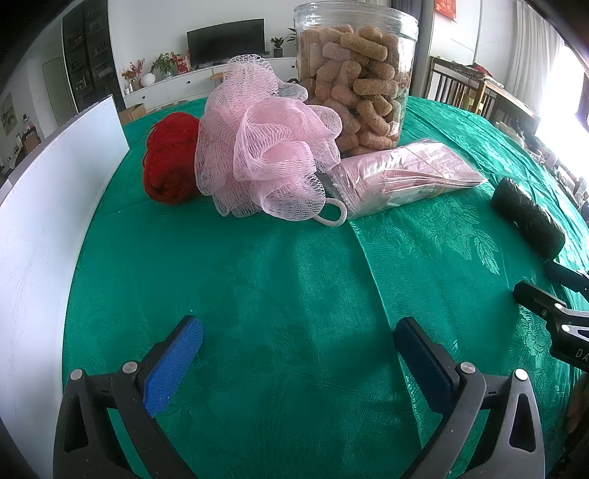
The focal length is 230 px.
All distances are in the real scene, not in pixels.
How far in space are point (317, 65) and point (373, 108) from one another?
0.061 meters

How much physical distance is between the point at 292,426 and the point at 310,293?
71 millimetres

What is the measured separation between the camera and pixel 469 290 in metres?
0.120

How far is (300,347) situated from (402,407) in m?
0.062

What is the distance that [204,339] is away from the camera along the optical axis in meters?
0.107

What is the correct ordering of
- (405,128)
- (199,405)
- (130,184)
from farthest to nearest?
(405,128)
(130,184)
(199,405)

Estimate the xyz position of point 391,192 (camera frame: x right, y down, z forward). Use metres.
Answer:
(0.062, -0.040, 0.138)

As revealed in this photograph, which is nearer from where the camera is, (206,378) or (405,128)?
(206,378)

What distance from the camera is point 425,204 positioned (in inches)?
6.57

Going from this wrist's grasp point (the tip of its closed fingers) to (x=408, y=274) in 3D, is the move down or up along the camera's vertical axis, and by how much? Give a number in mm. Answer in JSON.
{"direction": "up", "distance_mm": 21}

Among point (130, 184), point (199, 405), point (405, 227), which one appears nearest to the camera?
point (199, 405)

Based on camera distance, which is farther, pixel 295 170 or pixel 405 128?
pixel 405 128

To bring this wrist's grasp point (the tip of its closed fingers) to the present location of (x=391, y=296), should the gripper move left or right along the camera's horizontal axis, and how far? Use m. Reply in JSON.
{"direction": "right", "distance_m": 0.054}

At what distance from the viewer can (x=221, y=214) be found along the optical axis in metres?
0.153

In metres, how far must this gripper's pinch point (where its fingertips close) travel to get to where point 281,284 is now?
0.020

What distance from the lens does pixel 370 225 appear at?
0.500 ft

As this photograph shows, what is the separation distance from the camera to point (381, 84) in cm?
13.5

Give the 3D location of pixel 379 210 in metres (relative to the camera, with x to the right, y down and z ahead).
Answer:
(0.059, -0.031, 0.156)

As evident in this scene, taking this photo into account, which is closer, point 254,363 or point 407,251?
point 254,363

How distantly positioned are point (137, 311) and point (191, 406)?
0.226 feet

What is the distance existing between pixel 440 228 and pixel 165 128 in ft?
0.801

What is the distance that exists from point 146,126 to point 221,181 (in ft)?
1.178

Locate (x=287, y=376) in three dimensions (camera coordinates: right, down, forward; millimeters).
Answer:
(-5, 59, 97)

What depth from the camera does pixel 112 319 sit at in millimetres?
108

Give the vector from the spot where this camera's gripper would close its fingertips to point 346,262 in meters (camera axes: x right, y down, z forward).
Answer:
(0.029, -0.029, 0.004)

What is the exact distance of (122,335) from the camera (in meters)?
0.103

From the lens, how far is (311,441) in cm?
7.7
